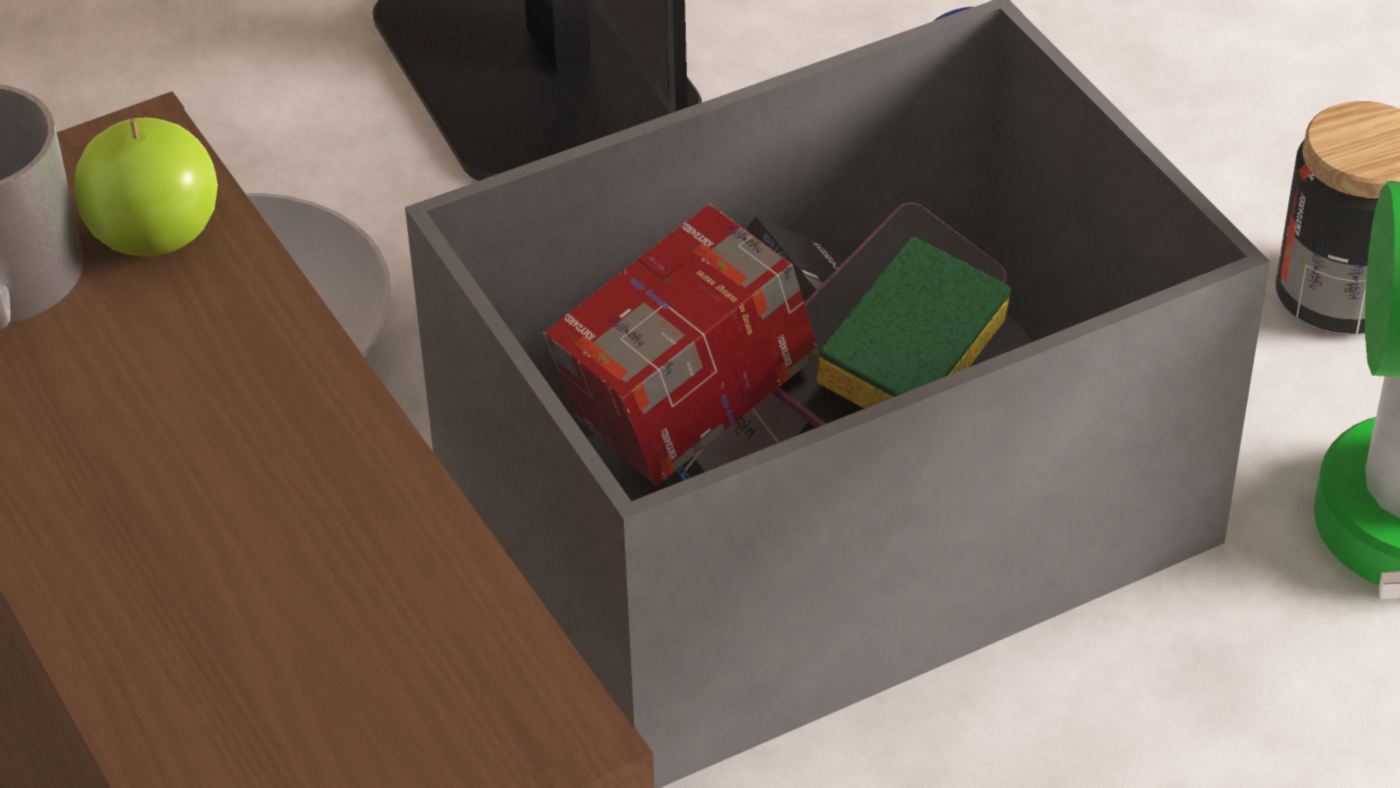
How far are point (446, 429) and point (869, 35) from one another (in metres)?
0.52

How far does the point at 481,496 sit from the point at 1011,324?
1.224 feet

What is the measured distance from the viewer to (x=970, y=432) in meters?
1.52

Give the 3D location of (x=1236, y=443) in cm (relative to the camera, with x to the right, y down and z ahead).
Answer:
(29.8, 2.8, 164.7)

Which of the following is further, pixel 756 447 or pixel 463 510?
pixel 756 447

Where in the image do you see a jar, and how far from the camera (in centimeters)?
(1336,213), 175.8 centimeters

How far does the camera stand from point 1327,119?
1.78 metres

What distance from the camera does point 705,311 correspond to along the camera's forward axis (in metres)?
1.52

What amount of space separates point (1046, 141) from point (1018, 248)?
0.10 metres

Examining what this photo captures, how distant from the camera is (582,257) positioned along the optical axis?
167.2cm

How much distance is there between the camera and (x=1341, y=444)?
5.621 feet

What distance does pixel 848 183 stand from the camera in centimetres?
174.1

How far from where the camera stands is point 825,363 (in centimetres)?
156.3

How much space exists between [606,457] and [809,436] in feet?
1.03

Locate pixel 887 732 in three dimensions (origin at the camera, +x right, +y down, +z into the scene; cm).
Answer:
(10.2, 18.4, 161.4)

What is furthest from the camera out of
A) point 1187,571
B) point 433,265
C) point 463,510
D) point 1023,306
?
point 1023,306

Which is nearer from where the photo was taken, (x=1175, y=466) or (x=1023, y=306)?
(x=1175, y=466)

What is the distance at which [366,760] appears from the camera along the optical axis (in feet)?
3.90
